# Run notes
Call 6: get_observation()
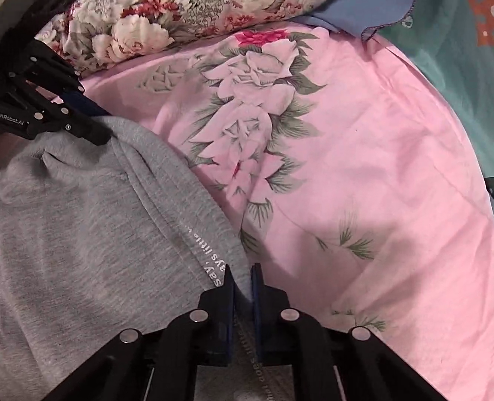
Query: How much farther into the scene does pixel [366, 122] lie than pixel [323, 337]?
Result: 12.4 centimetres, approximately.
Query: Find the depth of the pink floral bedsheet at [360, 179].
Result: It's about 16.6 centimetres away.
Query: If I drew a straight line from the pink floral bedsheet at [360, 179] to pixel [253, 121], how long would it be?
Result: I'd say 10.0 centimetres.
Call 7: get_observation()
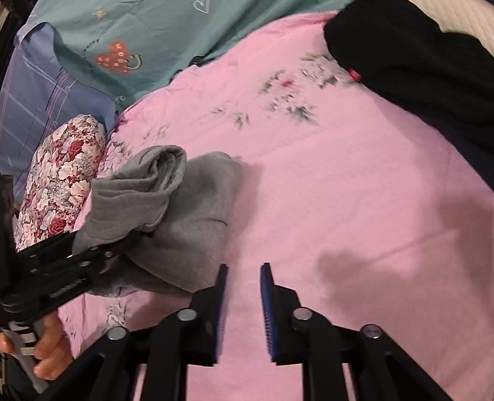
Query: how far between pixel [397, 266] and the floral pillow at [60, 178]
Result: About 85.9 centimetres, straight-line.
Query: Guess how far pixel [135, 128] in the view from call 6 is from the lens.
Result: 17.2 centimetres or so.
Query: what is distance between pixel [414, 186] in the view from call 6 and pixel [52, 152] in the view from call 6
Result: Around 32.9 centimetres, point to point.
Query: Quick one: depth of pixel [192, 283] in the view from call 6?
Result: Approximately 13.6 centimetres.
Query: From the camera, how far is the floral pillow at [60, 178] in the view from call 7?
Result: 57.5 centimetres from the camera.
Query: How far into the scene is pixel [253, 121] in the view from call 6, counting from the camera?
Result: Somewhere near 18.9 centimetres.
